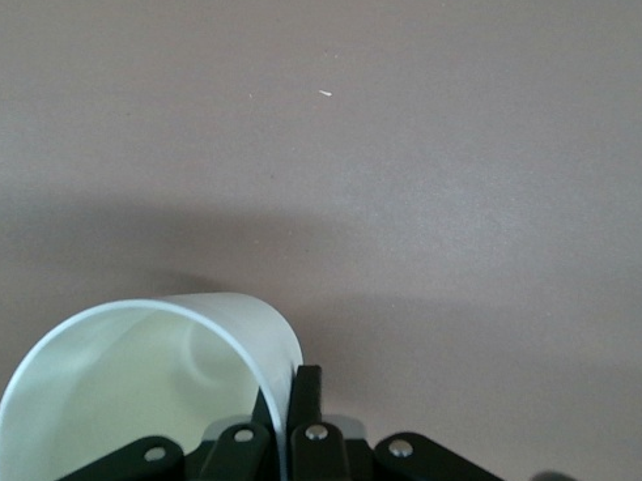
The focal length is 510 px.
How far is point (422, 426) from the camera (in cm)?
25.9
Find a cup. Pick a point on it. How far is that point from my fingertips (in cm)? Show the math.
Where the fingertips would meet: at (291, 391), depth ≈ 16.4 cm
Cup: at (131, 369), depth ≈ 18.8 cm
Forward = object depth − fingertip depth = 18.8 − 16.4 = 2.4 cm
Right of the fingertips ≈ -6.1 cm
Down from the fingertips ≈ 0.1 cm
Total distance = √(forward² + right² + down²) = √(2.4² + (-6.1)² + 0.1²) = 6.6 cm
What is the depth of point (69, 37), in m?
0.263
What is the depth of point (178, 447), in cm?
11.2
